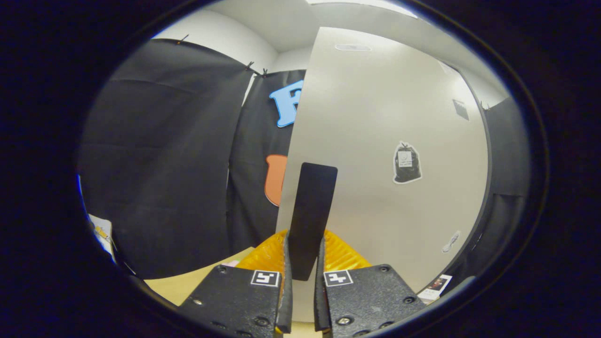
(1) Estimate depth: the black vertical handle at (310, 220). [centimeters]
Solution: 13.2
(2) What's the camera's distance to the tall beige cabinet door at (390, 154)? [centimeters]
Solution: 17.3
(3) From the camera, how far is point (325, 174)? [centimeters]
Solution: 13.4
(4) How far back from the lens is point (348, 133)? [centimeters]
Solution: 18.8
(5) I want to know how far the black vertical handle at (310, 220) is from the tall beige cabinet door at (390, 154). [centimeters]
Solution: 13.9
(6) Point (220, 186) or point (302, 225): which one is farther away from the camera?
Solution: point (220, 186)
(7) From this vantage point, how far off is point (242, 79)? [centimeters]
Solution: 79.1
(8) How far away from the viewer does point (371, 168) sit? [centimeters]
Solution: 17.8
